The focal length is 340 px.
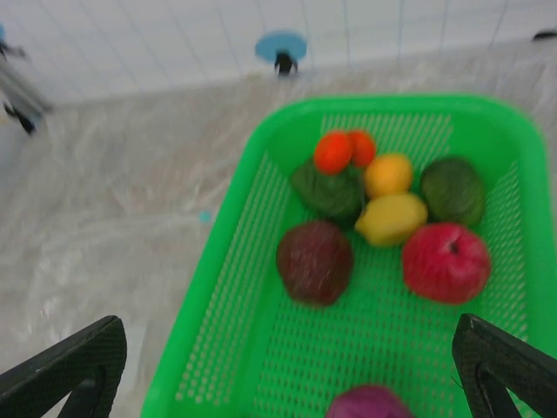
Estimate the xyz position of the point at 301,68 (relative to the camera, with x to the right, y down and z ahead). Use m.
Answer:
(0.034, -0.243, 0.586)

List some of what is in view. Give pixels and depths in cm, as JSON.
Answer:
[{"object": "basket", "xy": [218, 287], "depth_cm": 30.0}]

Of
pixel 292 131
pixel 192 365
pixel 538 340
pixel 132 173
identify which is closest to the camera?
pixel 538 340

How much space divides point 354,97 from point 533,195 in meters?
0.185

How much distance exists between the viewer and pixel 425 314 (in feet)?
1.026

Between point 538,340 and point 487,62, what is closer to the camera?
point 538,340

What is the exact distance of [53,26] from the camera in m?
0.589

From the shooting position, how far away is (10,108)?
0.712 m

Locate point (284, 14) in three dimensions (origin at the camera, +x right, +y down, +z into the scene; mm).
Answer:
(4, -295, 511)

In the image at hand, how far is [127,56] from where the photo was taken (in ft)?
2.031

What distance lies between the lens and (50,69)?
2.208 feet

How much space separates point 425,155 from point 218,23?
0.392 meters

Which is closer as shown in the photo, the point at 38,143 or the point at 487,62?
the point at 487,62

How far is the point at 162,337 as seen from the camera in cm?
37.9

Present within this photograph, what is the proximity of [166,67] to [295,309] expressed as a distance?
0.514 meters

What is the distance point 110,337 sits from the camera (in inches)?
3.45

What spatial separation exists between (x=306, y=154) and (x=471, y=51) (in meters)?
0.304

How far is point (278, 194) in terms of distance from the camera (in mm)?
387
